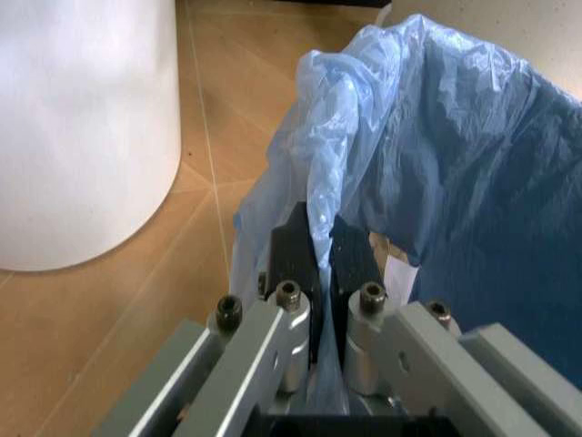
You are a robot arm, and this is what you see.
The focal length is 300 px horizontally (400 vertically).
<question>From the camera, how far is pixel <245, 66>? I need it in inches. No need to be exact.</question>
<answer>around 25 inches</answer>
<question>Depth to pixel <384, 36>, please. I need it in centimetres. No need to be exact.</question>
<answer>around 14 centimetres</answer>
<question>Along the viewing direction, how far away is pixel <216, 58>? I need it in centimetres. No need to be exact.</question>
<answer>around 63 centimetres</answer>
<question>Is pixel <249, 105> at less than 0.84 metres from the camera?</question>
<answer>yep</answer>
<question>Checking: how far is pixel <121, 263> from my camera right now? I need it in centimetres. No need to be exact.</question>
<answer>around 42 centimetres</answer>
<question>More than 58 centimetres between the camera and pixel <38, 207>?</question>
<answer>nope</answer>
